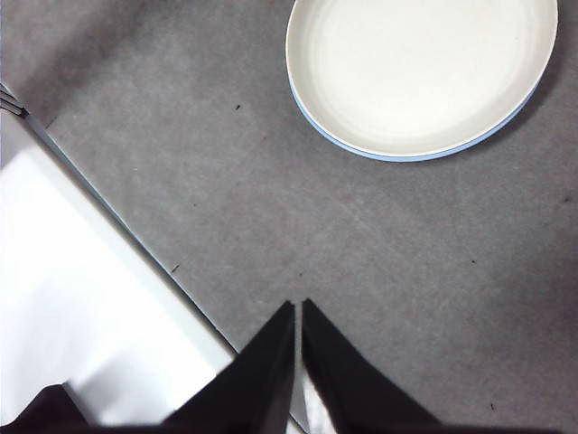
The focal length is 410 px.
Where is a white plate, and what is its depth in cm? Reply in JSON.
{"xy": [420, 68], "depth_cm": 33.5}
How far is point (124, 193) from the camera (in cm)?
38.8
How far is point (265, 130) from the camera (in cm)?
36.6
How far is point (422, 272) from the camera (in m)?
0.306
